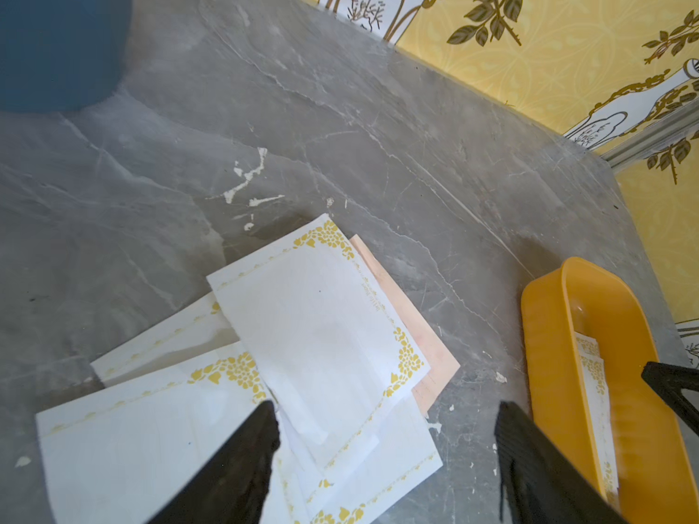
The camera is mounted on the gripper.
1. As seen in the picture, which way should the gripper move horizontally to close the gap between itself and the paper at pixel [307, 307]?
left
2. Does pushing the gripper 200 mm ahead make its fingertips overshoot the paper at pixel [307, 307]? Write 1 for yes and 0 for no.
1
